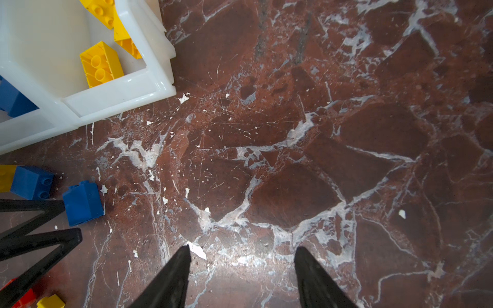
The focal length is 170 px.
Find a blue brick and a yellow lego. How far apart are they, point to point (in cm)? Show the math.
Blue brick: at (81, 198), depth ≈ 19.8 cm
Yellow lego: at (100, 60), depth ≈ 19.6 cm
Gap across the image ≈ 14.8 cm
Depth gap = 19.8 − 19.6 = 0.2 cm
Straight-line distance = √(gap across the image² + depth gap²) = √(14.8² + 0.2²) = 14.8 cm
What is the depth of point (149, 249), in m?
0.197
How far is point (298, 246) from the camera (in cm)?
17.0
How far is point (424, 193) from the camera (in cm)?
15.5
